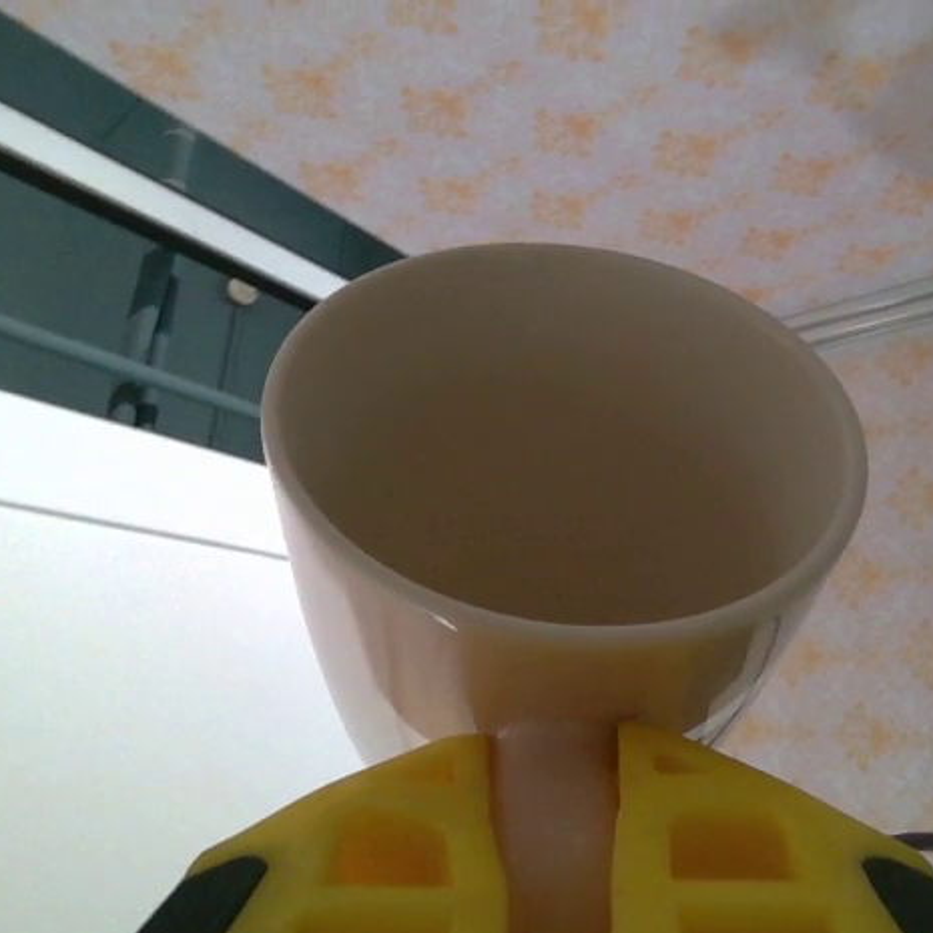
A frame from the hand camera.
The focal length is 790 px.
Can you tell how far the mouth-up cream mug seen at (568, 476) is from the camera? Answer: Approximately 152 mm.
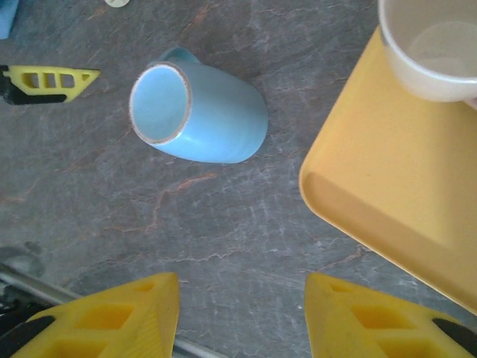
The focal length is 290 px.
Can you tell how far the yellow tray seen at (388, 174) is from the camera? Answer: Approximately 228 mm.
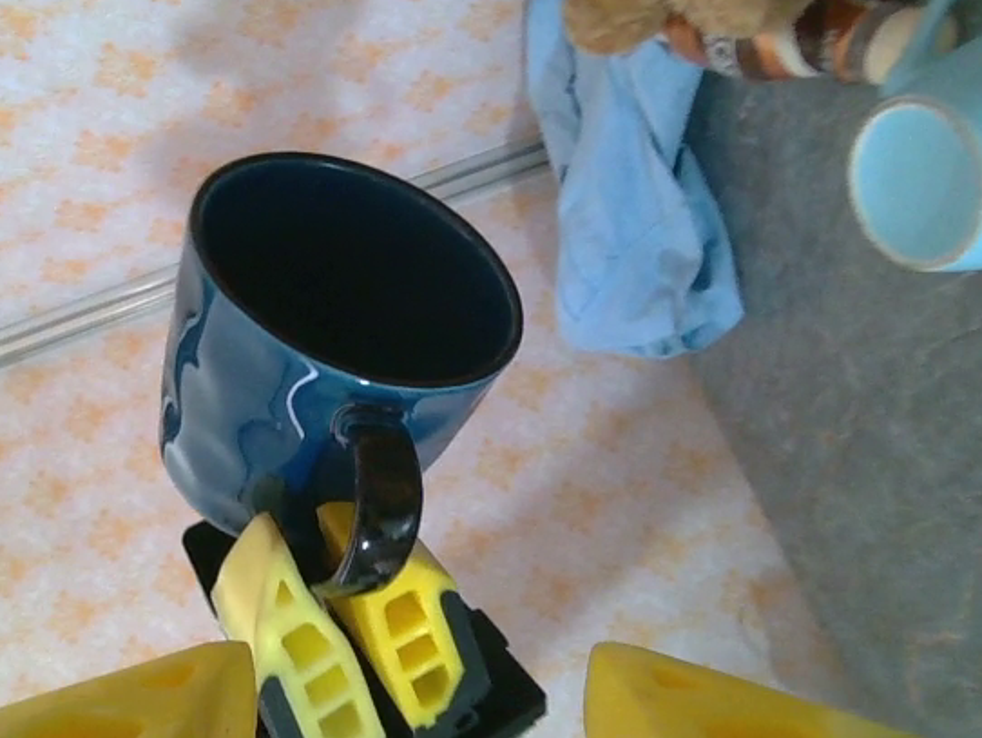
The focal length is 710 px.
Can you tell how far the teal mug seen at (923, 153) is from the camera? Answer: Approximately 223 mm.
